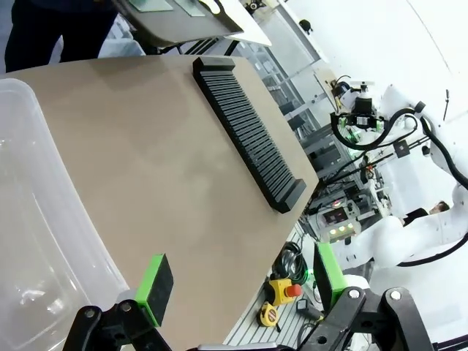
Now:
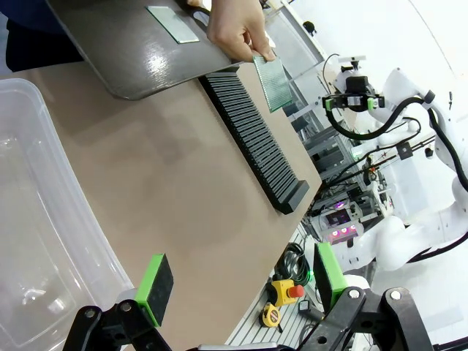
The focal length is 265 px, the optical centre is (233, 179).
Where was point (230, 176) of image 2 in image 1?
[227, 175]
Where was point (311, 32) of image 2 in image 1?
[307, 30]
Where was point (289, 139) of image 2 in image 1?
[286, 138]
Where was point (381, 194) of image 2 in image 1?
[378, 193]
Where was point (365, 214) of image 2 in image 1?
[362, 212]
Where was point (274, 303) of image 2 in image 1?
[272, 303]
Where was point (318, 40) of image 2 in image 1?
[314, 38]
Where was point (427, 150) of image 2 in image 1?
[424, 148]
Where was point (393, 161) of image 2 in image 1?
[390, 159]
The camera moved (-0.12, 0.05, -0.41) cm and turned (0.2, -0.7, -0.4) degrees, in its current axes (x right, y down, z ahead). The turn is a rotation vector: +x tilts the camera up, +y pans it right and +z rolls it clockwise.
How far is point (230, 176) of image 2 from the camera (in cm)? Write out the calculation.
Same point in image 1: (227, 175)
Lens distortion: small
Corrected for the turn = (227, 175) rotated by (-0.2, 0.7, 0.4) degrees = (230, 176)
Disparity in x = 230 - 230 = 0 px, too small to triangulate
Estimated depth ≈ 63.1 cm
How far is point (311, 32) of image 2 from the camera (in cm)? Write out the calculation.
Same point in image 1: (307, 30)
Lens distortion: too large to triangulate
Estimated depth ≈ 296.4 cm
